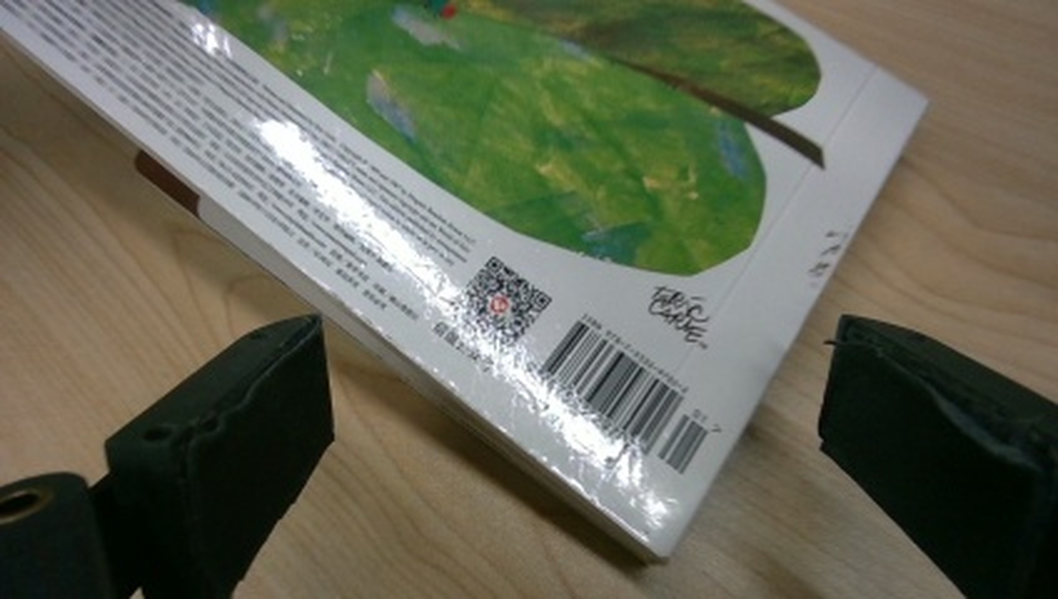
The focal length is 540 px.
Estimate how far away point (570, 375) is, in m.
0.098
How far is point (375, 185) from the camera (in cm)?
10.9
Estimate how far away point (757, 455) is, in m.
0.110
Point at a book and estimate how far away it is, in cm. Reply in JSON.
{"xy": [552, 185], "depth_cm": 11.2}
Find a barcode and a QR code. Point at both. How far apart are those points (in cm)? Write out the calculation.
Barcode: at (597, 375), depth ≈ 9.8 cm
QR code: at (505, 305), depth ≈ 10.2 cm
Difference in the image plane ≈ 2.1 cm
Depth difference = 10.2 - 9.8 = 0.4 cm
Distance = √(difference in the image plane² + depth difference²) = √(2.1² + 0.4²) = 2.1 cm
